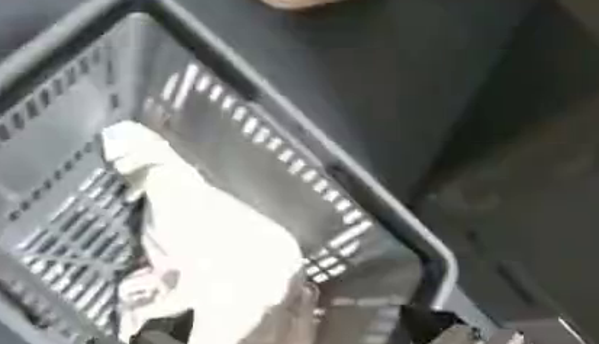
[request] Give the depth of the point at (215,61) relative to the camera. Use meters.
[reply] Depth: 0.500 m.
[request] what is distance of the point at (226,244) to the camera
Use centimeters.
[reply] 56.5 cm.
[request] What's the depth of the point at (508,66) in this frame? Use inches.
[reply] The point at (508,66) sits about 35.8 in away.
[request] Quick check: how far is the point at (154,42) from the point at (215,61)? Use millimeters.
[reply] 78 mm
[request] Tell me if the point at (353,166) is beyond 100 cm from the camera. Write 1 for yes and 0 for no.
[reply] 0
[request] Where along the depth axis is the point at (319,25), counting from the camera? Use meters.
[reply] The depth is 0.846 m.
